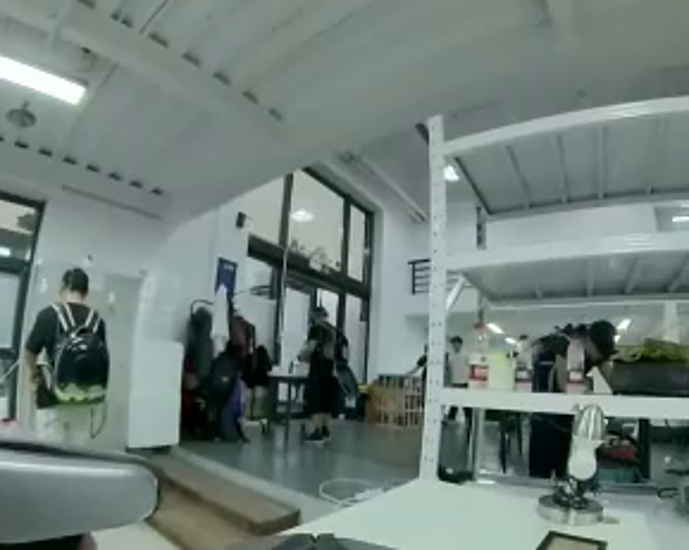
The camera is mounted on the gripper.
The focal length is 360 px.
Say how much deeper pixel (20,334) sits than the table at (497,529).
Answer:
205 centimeters more distance.
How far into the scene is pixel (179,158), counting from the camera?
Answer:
Depth: 306 centimeters.
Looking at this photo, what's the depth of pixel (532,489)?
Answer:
Approximately 108 centimeters.
